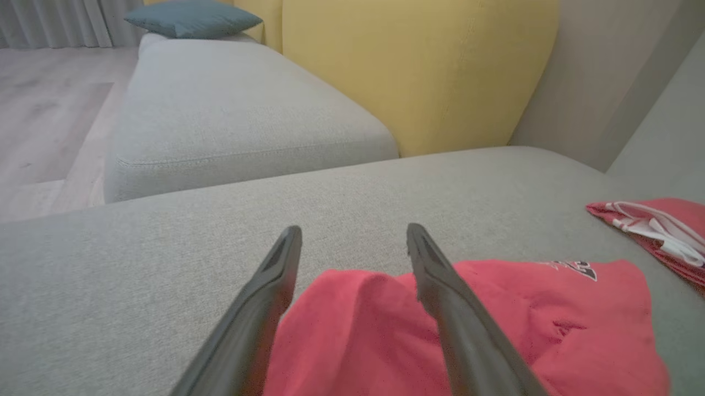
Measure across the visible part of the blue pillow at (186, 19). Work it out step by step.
True size: about 64.2 cm
Opposite edges: (125, 19), (261, 19)
Size in the image = 261 - 125 = 136 px
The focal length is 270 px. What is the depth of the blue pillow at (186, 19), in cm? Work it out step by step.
Distance = focal length * true size / size in the image = 270 * 64.2 / 136 = 127.5 cm
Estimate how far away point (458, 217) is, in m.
0.29
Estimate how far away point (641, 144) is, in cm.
67.5
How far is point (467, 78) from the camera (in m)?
0.52
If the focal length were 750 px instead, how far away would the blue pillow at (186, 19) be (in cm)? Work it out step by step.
Distance = focal length * true size / size in the image = 750 * 64.2 / 136 = 354.0 cm
